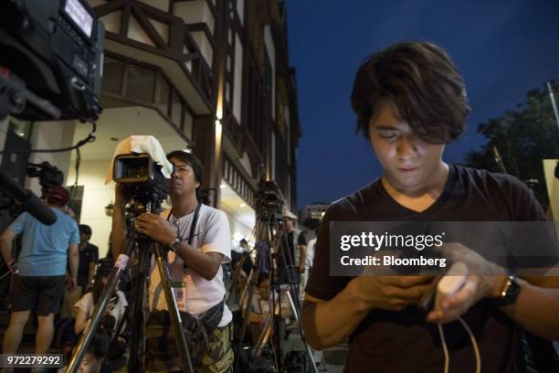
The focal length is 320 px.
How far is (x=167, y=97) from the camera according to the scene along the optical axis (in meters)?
7.59

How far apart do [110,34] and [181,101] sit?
2668 millimetres

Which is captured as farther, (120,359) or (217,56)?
(217,56)

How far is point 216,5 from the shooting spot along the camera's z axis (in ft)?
33.7

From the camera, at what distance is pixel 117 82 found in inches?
251

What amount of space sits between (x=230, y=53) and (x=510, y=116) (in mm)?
10392

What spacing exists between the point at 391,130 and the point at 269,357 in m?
2.61

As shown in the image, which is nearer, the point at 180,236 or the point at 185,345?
the point at 185,345

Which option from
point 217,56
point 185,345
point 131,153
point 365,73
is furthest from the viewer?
point 217,56

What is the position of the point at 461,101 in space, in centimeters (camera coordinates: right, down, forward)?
(49, -23, 85)

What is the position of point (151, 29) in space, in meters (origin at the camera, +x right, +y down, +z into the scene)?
(-2.76, -3.37, 6.80)

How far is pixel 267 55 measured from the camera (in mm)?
20062

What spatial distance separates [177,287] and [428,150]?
1395 millimetres

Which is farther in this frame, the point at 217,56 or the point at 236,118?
the point at 236,118

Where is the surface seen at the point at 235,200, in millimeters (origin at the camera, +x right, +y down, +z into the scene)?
(-1977, 632, 14125)

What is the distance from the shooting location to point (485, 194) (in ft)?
2.91

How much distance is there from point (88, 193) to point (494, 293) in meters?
10.6

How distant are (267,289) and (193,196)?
2.12m

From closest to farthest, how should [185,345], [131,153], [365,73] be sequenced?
[365,73] < [185,345] < [131,153]

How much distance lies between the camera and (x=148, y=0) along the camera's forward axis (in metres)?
7.89

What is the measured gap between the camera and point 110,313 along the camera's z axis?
2273 mm

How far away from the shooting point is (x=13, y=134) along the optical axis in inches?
212

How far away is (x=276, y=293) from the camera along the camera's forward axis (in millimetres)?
3039
